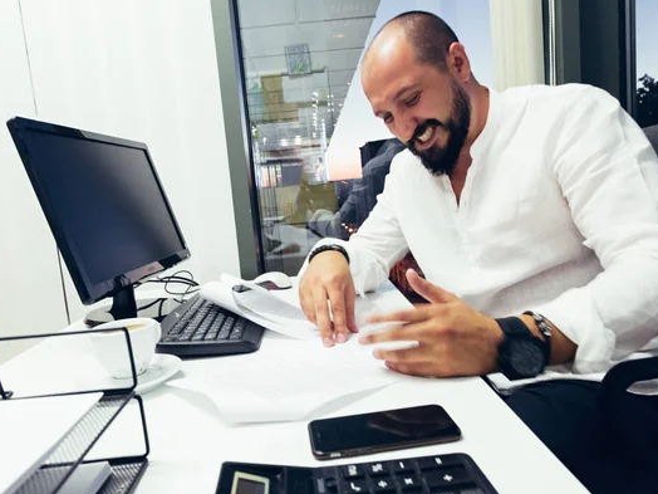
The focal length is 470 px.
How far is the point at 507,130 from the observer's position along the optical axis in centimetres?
113

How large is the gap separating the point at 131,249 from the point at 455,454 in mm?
822

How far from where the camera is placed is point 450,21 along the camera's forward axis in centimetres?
203

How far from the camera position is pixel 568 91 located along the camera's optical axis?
3.62 feet

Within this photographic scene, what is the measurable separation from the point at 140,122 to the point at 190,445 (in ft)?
4.93

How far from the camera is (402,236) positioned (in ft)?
4.71

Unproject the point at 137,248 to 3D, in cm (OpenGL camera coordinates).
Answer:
(-43, 0, -105)

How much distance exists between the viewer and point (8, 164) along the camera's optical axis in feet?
5.59

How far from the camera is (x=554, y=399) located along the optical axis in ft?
2.58

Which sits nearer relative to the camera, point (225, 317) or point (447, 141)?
point (225, 317)

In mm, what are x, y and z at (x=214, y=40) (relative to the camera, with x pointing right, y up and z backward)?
(-429, 768, -1746)

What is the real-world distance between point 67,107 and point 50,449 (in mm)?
1727

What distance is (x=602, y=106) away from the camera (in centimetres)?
103

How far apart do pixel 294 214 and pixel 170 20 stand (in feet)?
2.86

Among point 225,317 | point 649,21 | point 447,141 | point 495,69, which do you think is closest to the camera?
point 225,317

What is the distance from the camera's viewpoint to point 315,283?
1.00 m

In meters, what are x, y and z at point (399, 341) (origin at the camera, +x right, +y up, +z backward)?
(0.10, -0.14, -0.70)

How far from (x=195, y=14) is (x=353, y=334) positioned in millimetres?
1438

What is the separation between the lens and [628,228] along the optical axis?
0.85 metres

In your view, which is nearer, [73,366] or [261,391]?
[261,391]

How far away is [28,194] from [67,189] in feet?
3.66

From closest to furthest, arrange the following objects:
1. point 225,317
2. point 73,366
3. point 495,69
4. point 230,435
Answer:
1. point 230,435
2. point 73,366
3. point 225,317
4. point 495,69

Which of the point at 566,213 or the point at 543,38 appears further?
the point at 543,38
